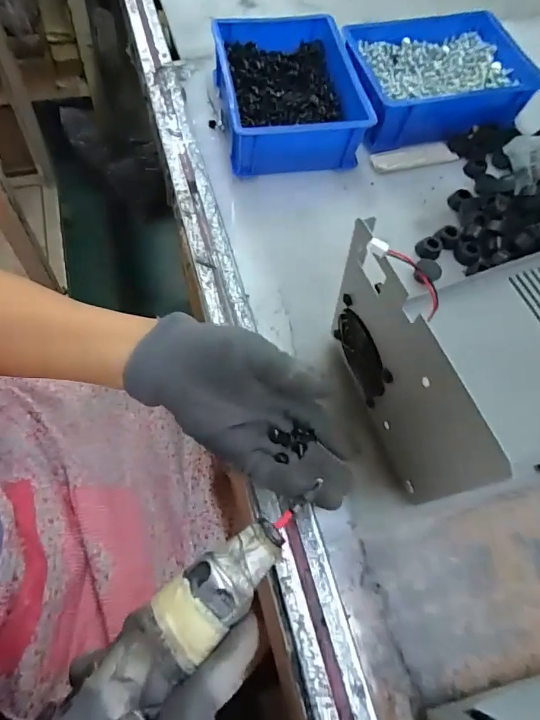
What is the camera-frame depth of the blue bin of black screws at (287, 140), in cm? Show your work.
Opposite edges: (220, 110), (374, 110)
Physical span across the view ~ 17.7 cm
Apparent span = 374 - 220 = 154 px
Focal length ~ 460 px
Depth = focal length * physical span / apparent span = 460 * 17.7 / 154 = 52.9 cm
